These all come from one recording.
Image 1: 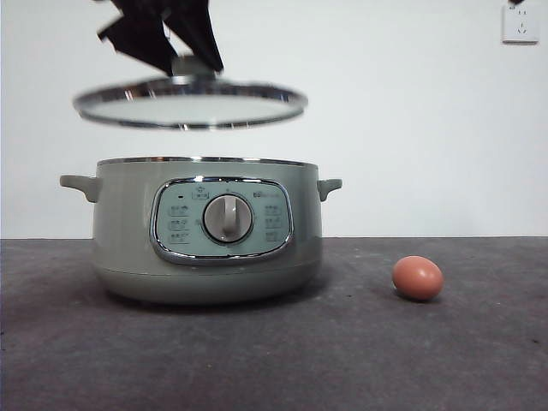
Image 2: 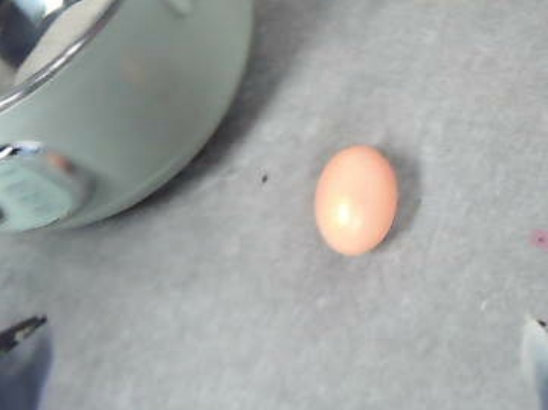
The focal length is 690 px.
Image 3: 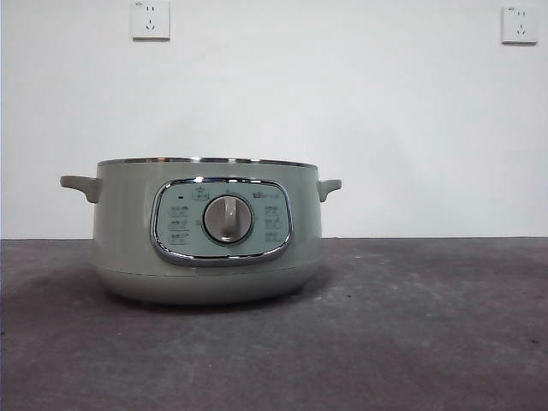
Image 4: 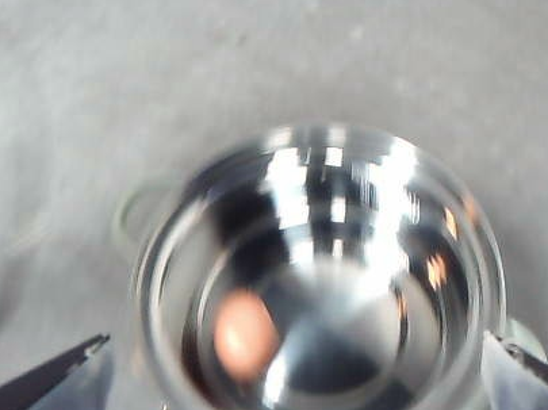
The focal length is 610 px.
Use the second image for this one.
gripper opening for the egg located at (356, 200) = 4 cm
